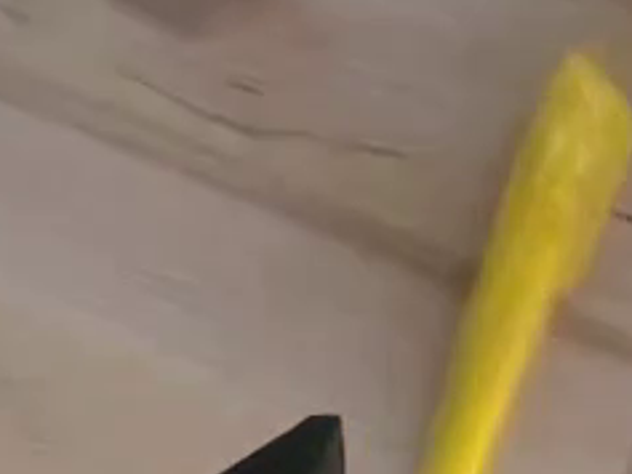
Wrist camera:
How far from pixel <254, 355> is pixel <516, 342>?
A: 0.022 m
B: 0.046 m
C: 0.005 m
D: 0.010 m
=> B
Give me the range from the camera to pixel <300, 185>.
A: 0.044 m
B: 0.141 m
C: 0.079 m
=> B
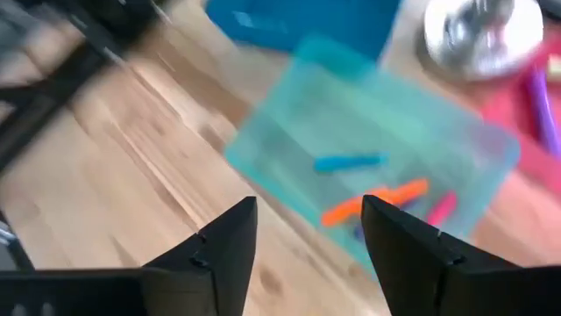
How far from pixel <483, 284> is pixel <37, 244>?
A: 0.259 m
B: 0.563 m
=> B
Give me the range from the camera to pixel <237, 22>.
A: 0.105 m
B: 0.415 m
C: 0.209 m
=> B
